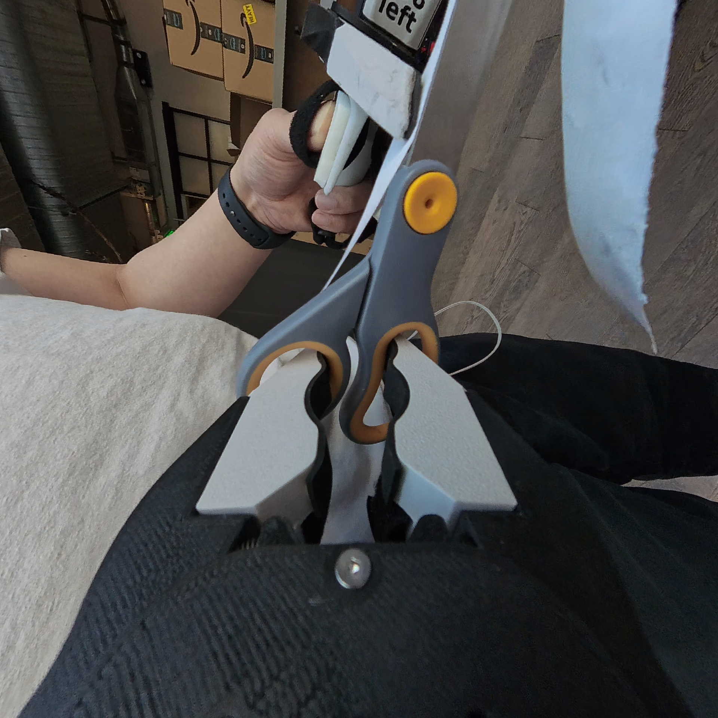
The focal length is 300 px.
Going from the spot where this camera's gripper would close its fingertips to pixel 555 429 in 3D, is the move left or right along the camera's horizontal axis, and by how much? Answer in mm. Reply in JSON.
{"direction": "right", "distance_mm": 225}

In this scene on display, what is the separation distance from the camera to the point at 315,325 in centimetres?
10.7

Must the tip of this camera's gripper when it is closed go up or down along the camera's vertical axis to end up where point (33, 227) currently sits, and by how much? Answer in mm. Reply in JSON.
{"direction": "up", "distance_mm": 871}

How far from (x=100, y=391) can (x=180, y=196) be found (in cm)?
537.0

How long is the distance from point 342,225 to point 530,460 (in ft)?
0.66

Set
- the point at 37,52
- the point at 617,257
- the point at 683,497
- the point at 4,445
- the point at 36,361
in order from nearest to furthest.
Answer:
the point at 617,257
the point at 4,445
the point at 36,361
the point at 683,497
the point at 37,52

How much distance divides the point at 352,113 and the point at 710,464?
706 millimetres

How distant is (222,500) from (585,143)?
0.390 ft

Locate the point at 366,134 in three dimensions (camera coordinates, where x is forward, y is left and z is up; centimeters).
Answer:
(16.4, -0.4, 12.3)

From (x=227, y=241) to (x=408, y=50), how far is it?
0.615 feet

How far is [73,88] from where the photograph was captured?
88.83 inches

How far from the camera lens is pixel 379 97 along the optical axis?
98mm

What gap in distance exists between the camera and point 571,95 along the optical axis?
7.2cm

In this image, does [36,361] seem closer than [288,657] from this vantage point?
No

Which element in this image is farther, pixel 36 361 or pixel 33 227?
pixel 33 227

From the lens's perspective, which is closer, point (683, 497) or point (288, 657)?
point (288, 657)

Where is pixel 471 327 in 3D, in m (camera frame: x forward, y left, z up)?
(1.514, -0.563, 0.161)

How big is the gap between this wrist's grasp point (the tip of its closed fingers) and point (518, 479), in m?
0.10

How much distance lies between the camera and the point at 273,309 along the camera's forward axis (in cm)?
302.9

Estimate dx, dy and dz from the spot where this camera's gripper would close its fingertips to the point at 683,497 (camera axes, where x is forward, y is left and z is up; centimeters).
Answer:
(12.9, -30.6, -14.3)

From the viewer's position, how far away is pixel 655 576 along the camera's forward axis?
7.99 inches

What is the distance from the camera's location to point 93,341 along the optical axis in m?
0.20

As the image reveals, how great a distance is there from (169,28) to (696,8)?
100.02 inches

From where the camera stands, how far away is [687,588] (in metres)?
0.20

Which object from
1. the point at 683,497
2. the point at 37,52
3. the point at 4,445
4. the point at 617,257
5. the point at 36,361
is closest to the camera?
the point at 617,257

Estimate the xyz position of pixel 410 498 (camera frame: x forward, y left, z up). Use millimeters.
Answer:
(70, -12, -32)

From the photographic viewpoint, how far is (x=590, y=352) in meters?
0.45
